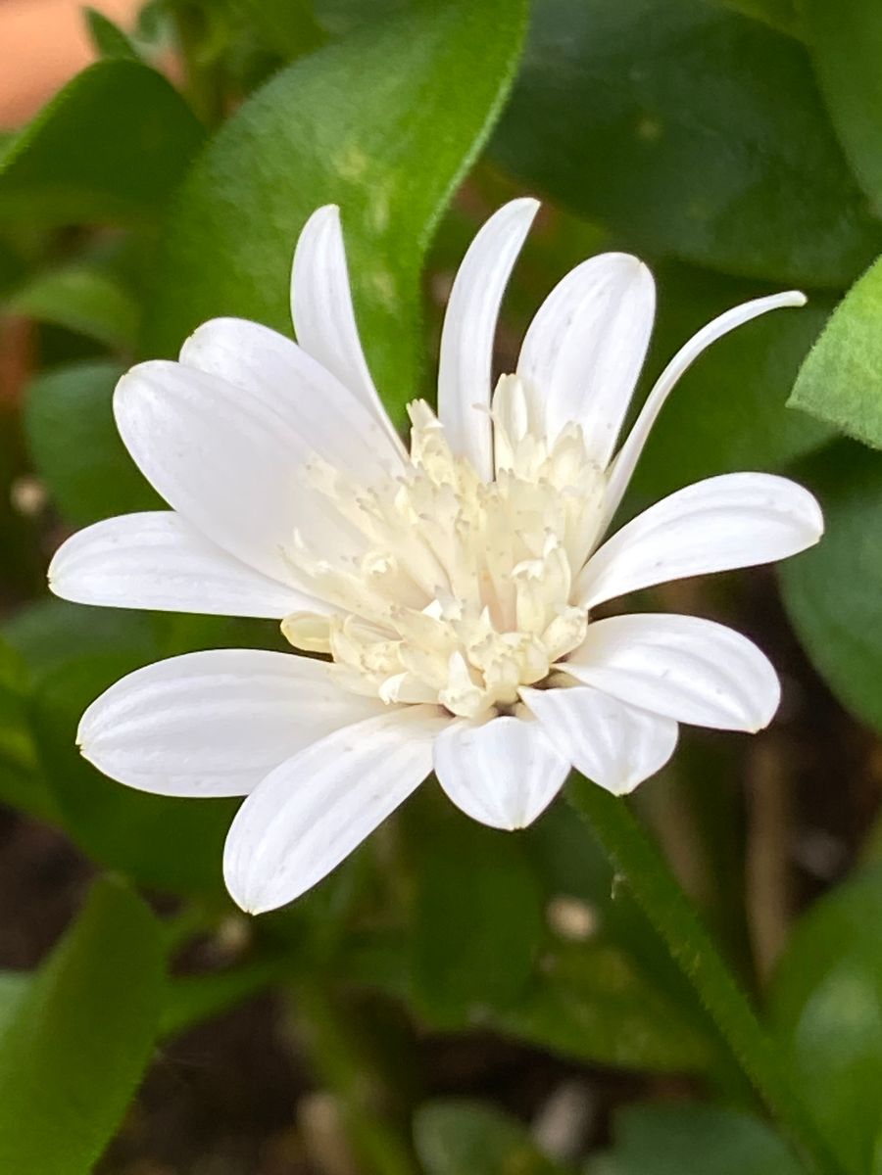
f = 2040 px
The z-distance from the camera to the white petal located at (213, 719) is 9.7 centimetres.
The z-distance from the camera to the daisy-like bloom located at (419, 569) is 10.7 centimetres.
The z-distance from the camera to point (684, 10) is 12.2 centimetres.
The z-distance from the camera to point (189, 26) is 15.0 centimetres.
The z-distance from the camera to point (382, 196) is 11.1 centimetres.
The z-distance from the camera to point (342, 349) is 10.7 centimetres.
